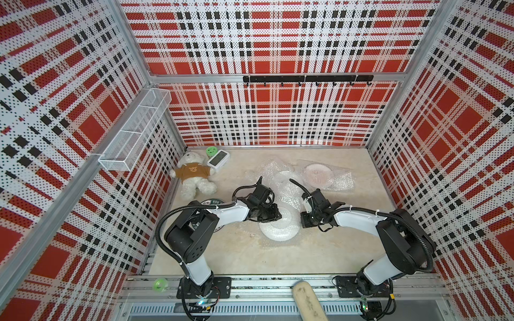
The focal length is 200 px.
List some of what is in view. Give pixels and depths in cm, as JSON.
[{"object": "white green small device", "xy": [216, 162], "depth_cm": 110.0}, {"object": "pink plate in wrap", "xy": [318, 176], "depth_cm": 108.5}, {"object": "black hook rail", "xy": [299, 80], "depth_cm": 89.4}, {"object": "wooden brush handle", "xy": [310, 307], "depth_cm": 67.2}, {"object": "beige teddy bear", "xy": [195, 174], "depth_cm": 103.0}]
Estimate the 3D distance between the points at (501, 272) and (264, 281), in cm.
73.6
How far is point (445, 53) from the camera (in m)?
0.738
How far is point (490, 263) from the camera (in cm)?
59.6
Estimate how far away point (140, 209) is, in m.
0.867
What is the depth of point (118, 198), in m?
0.742
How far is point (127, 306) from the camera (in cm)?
72.3
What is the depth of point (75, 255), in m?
0.573
